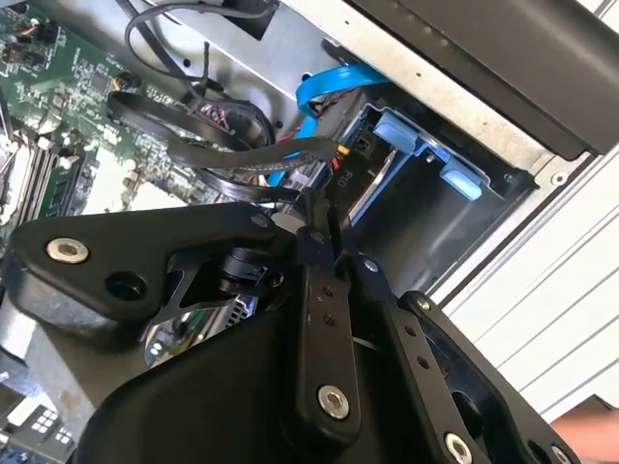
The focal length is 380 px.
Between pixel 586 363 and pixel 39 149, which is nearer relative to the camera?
pixel 39 149

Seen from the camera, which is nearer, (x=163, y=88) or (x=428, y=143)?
(x=428, y=143)

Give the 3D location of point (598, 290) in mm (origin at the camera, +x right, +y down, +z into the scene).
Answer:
(244, 51, 319)

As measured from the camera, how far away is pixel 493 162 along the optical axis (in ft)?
0.478

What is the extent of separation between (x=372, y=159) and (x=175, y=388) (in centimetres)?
11.8

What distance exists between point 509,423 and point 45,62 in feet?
1.179

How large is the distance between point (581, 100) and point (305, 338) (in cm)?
11.8

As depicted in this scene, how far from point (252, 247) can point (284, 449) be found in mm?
57

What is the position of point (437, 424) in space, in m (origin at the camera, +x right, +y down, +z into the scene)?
(0.023, 0.035, 0.069)

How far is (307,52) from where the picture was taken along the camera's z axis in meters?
0.190

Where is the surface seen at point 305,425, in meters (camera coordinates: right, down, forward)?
(0.000, 0.032, 0.062)

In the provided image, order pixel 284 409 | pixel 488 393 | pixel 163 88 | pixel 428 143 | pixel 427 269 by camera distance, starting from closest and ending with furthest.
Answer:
pixel 284 409 < pixel 488 393 < pixel 428 143 < pixel 427 269 < pixel 163 88

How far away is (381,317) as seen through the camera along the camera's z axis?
9.8cm

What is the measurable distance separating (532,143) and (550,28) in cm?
3.5

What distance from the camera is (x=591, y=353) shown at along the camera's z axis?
344mm

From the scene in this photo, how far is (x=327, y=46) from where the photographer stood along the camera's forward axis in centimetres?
15.6

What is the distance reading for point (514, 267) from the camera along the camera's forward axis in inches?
12.72

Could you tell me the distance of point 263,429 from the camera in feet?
0.211

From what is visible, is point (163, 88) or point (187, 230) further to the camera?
point (163, 88)

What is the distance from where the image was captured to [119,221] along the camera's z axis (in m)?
0.088

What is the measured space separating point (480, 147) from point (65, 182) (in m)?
0.312

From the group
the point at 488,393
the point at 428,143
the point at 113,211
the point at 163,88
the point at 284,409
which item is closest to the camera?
the point at 284,409

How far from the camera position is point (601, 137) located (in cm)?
12.4
